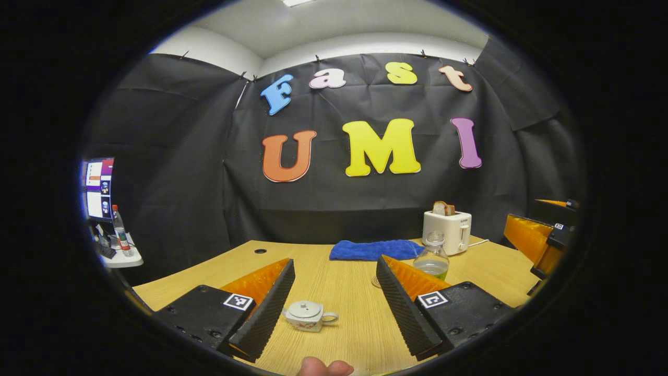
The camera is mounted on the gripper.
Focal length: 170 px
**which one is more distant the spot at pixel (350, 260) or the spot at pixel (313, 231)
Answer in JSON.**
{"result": "spot at pixel (313, 231)"}

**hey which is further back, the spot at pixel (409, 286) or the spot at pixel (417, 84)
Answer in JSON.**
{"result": "spot at pixel (417, 84)"}

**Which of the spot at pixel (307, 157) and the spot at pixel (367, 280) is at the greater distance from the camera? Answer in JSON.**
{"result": "spot at pixel (307, 157)"}

